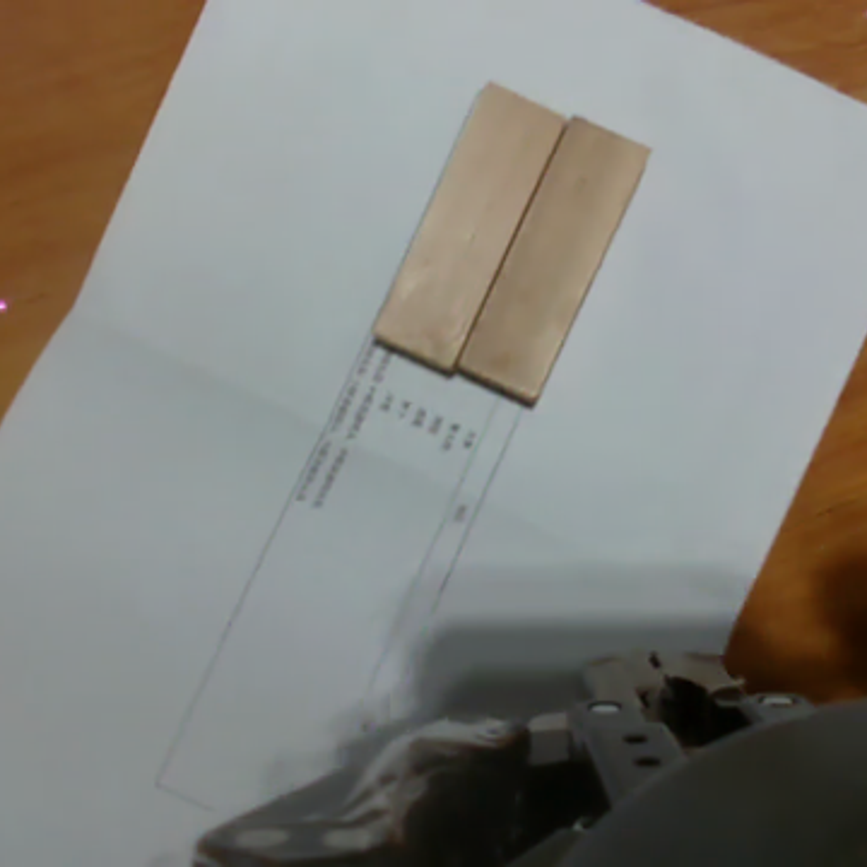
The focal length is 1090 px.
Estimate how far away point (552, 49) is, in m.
0.31
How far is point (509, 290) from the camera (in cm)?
30.1
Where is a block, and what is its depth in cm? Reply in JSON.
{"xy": [509, 136], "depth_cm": 30.0}
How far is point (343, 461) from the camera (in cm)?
31.3
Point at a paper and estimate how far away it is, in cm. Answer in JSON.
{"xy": [237, 521], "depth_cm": 31.3}
